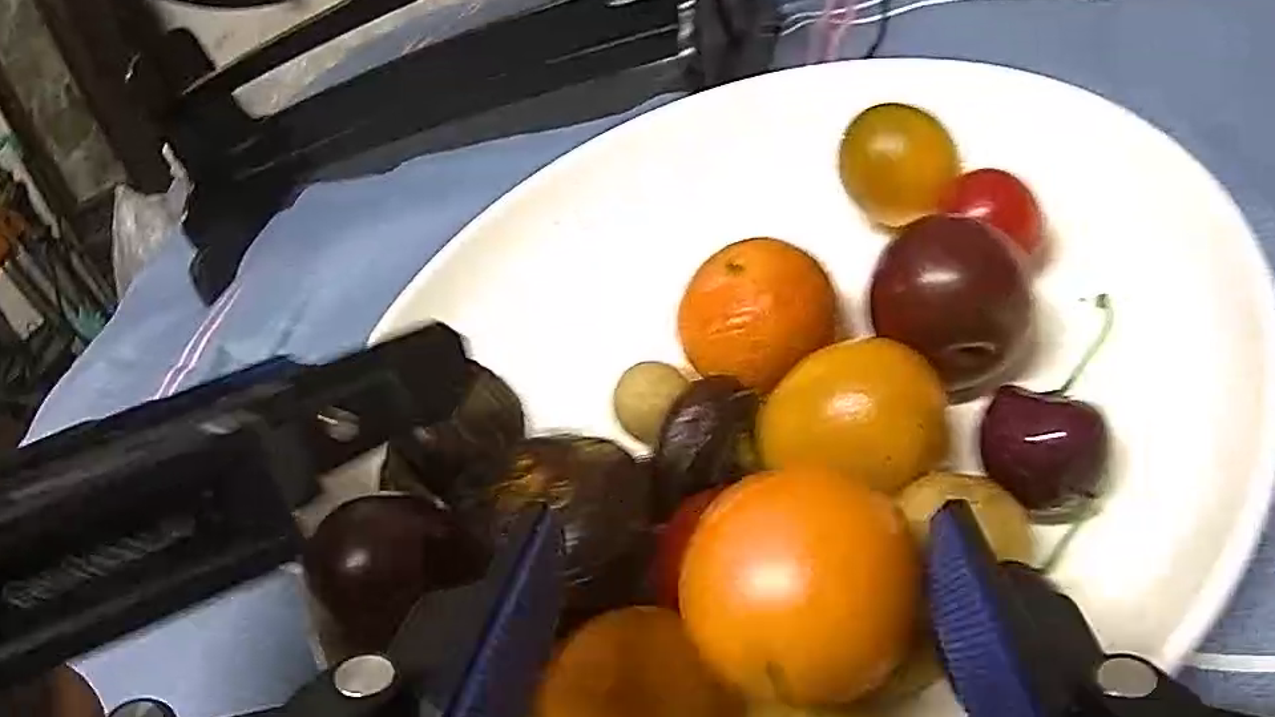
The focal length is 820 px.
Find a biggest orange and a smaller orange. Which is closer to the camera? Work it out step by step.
Biggest orange: at (797, 591), depth ≈ 11.6 cm
Smaller orange: at (759, 302), depth ≈ 19.7 cm
Comparison: 11.6 < 19.7
Answer: biggest orange
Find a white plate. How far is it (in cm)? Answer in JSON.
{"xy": [560, 285], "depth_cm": 27.7}
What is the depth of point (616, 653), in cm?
13.5
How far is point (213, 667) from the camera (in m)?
0.21
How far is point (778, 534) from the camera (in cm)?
12.1
